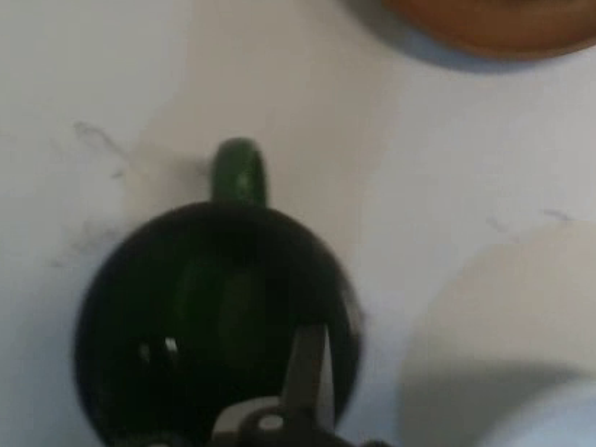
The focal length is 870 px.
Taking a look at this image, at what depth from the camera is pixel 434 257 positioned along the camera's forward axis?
34.7 centimetres

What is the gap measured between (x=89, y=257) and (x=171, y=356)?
0.069 metres

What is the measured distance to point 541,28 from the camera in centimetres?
33.4

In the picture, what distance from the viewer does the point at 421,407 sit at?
1.134ft

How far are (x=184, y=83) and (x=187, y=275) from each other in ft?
0.293

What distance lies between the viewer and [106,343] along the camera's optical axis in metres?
0.300

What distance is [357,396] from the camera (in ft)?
1.142

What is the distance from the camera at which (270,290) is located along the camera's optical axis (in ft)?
1.015

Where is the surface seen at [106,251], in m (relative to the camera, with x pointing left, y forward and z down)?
(0.076, 0.357, 0.011)

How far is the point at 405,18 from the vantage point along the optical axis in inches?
13.03

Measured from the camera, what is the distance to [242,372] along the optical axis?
0.314 meters

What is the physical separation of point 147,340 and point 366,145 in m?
0.114

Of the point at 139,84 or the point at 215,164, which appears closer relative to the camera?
the point at 215,164

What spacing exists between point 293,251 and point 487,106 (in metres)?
0.114

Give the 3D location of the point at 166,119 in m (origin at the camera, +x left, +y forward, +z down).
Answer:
(0.053, 0.356, -0.042)

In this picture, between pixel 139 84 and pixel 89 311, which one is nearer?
pixel 89 311

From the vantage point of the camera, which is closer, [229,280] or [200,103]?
[229,280]

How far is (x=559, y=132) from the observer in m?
0.344

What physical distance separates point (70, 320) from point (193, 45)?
120 mm

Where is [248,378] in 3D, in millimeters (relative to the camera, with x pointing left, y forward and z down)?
(17, 314, 55)

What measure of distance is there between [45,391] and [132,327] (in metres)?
0.074
